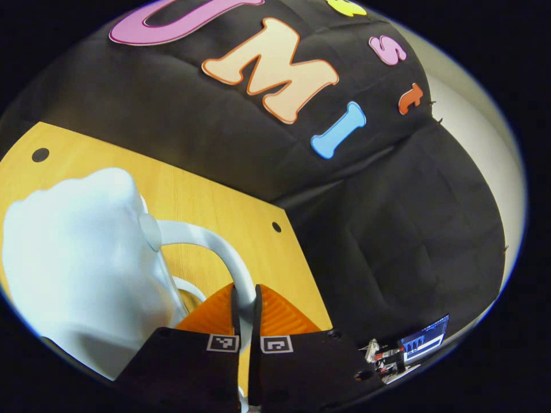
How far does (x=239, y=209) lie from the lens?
2.039 feet

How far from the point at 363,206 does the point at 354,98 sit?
565 mm

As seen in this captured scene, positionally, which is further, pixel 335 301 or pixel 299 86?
pixel 335 301

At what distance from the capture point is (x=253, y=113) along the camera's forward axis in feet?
1.48

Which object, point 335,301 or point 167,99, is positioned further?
point 335,301

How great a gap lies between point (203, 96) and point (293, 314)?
49.9 cm

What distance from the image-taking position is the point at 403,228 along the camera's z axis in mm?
826

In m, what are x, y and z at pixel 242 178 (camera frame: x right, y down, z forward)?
(-0.119, -0.116, 0.656)

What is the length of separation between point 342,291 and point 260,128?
102.1 cm

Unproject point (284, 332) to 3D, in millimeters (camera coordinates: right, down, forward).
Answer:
(8, 74, 75)

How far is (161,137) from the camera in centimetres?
41.0

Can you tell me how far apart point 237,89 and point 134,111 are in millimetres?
277

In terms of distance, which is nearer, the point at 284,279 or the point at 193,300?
the point at 193,300

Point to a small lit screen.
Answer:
(424, 341)

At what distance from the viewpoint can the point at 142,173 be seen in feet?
1.29

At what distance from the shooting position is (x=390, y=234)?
843mm

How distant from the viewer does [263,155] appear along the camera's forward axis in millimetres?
593

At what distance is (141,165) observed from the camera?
407mm
